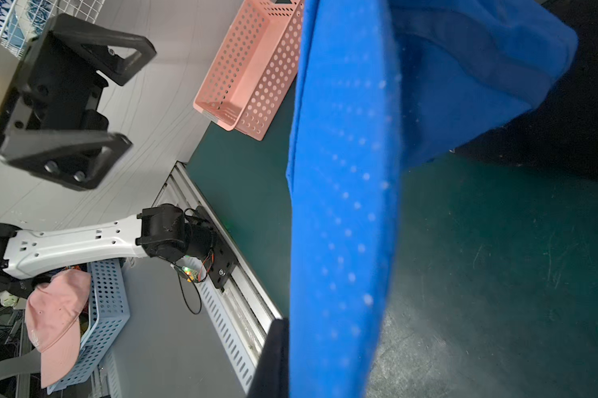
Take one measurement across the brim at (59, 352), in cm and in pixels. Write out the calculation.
Physical span ≈ 7.0 cm
Endpoints: (52, 345), (72, 366)
Span in pixels = √((72 - 52)² + (366 - 345)²) = 29 px
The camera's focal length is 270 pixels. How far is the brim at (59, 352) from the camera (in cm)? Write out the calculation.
Depth = focal length · physical span / span in pixels = 270 · 7.0 / 29 = 65.2 cm
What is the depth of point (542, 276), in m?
0.272
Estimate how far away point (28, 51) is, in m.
0.229
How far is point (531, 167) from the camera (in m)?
0.304
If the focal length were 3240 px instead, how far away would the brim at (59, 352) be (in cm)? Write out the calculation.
Depth = focal length · physical span / span in pixels = 3240 · 7.0 / 29 = 782.1 cm
